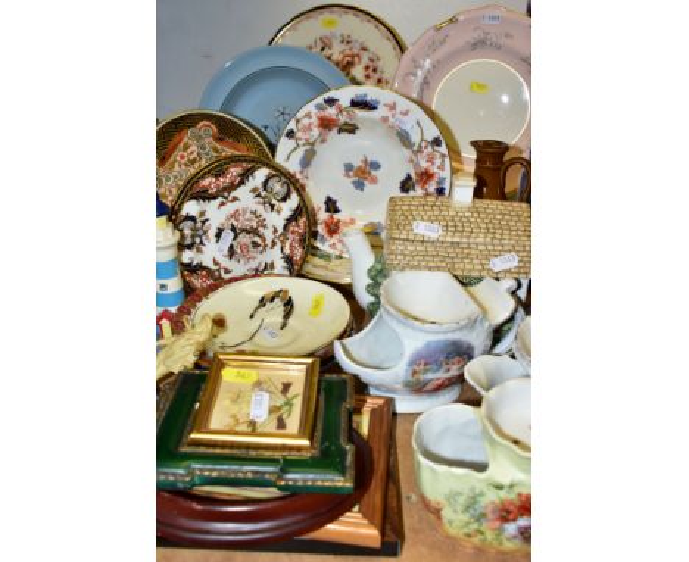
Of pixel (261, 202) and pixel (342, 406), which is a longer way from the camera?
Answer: Farther: pixel (261, 202)
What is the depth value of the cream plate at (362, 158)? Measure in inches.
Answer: The cream plate at (362, 158) sits about 51.3 inches away.
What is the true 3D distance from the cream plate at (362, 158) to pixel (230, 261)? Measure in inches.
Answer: Straight line: 9.0 inches.
